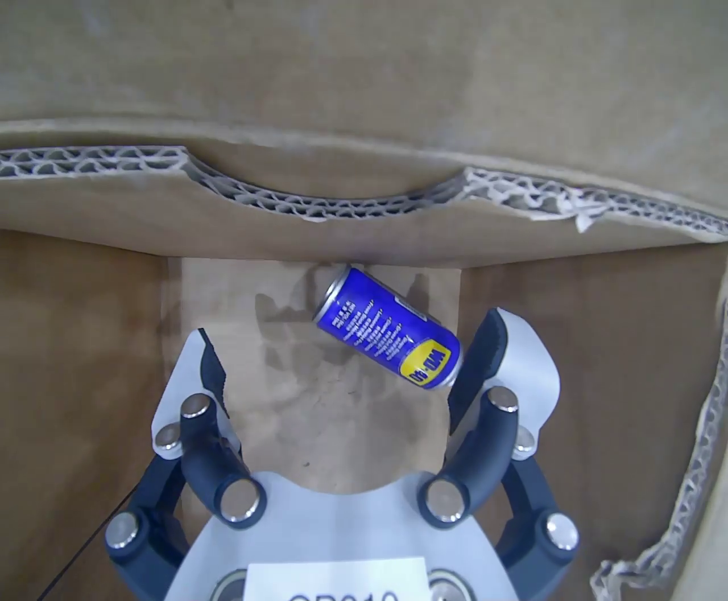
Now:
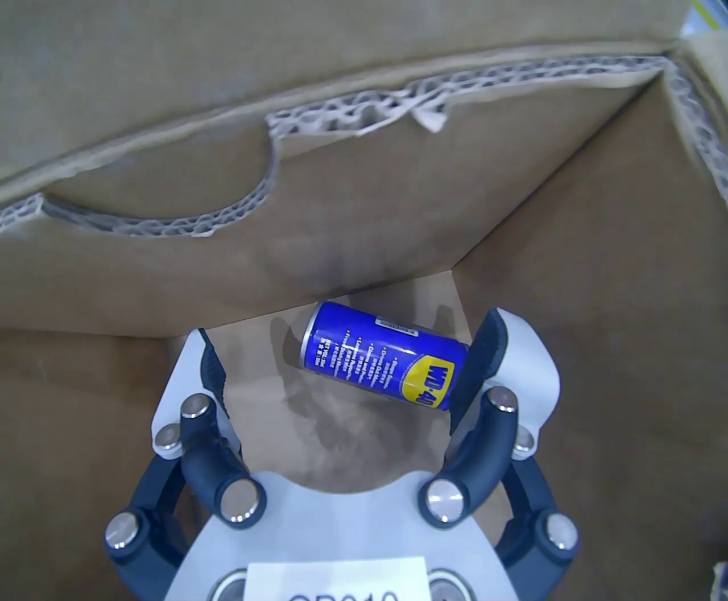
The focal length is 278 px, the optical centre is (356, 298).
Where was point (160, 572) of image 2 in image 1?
on the gripper
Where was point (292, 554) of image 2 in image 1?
on the gripper
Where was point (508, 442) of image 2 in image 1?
on the gripper
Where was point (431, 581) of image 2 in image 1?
on the gripper
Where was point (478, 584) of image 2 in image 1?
on the gripper
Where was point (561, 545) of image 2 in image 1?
on the gripper
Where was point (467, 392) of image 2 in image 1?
on the gripper
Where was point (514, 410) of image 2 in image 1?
on the gripper
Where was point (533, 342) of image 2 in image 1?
on the gripper
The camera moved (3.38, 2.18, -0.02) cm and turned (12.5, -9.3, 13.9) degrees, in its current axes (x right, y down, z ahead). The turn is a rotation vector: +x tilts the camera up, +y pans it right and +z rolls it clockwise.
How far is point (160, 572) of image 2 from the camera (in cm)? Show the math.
In image 1: it moves with the camera, so can't triangulate
Depth by eye ≈ 5.8 cm
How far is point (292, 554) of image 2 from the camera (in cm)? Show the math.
In image 1: it moves with the camera, so can't triangulate
Depth by eye ≈ 5.2 cm
